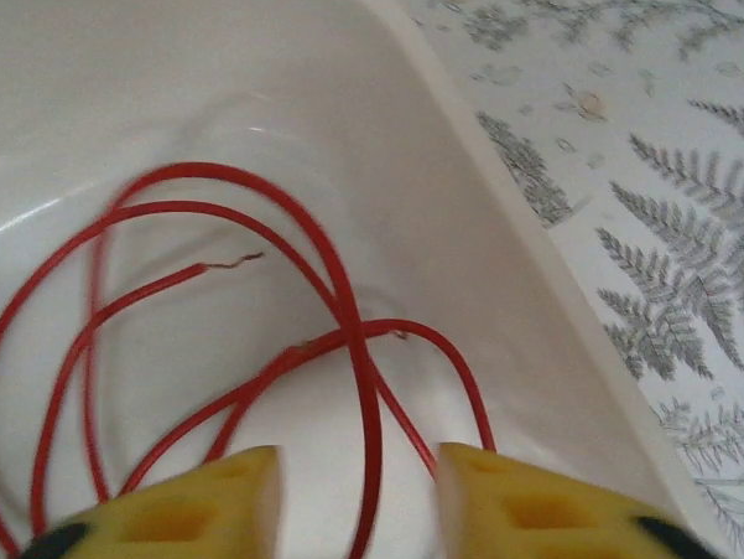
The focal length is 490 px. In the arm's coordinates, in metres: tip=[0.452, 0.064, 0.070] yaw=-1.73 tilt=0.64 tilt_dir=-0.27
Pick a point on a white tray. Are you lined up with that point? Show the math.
White tray: at (62, 134)
Where the gripper would land if lowered straight down: (344, 440)
Offset right in the image ≈ -0.083 m
Offset up in the image ≈ 0.090 m
Image right, in the arm's axes = (cos(yaw), sin(yaw)) = (cos(-1.73), sin(-1.73)) = (-0.159, -0.987)
Image up, in the arm's axes = (-sin(yaw), cos(yaw)) = (0.987, -0.159)
Move = offset right × image right + offset up × image up = -0.083 × (-0.159, -0.987) + 0.090 × (0.987, -0.159) = (0.102, 0.068) m
Target = tip + move = (0.452, 0.064) + (0.102, 0.068) = (0.554, 0.132) m
Length of the move = √(0.102² + 0.068²) = 0.123 m
Lined up (within 0.02 m)? 0.123 ≥ 0.02, so no
